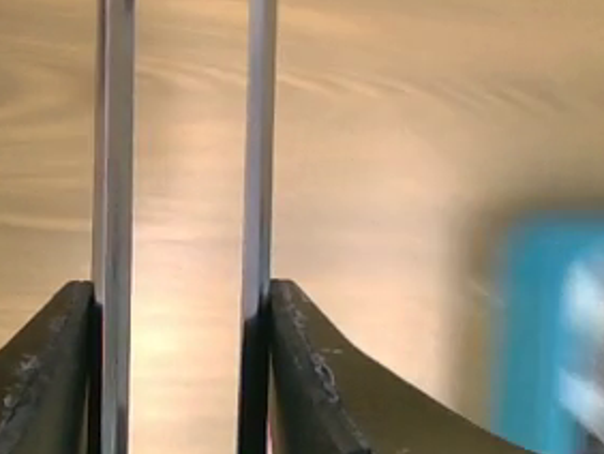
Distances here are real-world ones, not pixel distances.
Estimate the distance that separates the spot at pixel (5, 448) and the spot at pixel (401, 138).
304 mm
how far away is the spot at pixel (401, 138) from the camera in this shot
366 mm
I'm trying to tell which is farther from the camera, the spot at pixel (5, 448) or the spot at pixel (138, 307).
the spot at pixel (138, 307)
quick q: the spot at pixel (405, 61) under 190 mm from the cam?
no
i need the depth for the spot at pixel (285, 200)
359 mm
